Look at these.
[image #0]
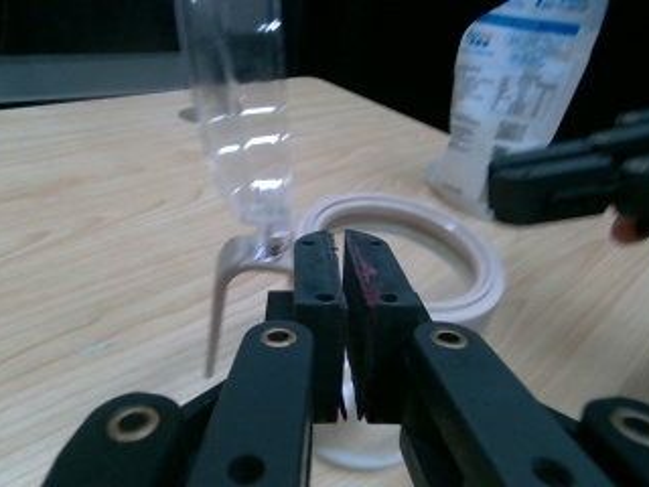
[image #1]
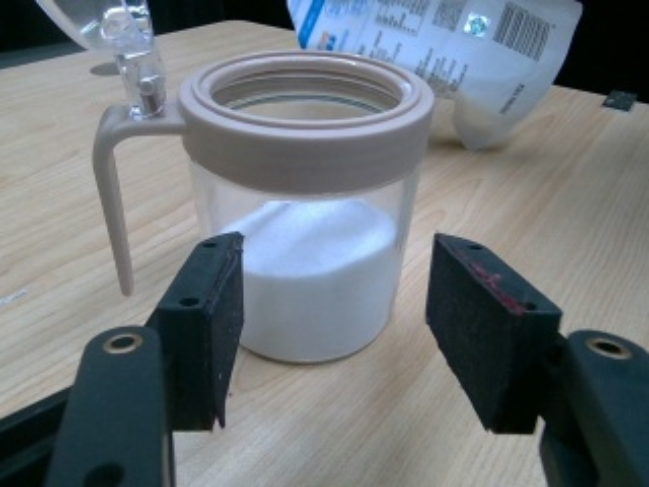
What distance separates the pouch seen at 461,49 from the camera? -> 10.5 inches
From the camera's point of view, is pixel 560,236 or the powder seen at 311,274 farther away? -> Pixel 560,236
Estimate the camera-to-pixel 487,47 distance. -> 10.5 inches
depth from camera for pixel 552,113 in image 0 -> 13.4 inches
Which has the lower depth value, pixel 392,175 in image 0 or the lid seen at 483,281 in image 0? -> The lid seen at 483,281 in image 0
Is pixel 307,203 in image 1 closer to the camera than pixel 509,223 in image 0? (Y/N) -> Y
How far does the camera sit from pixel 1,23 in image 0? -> 49.5 inches
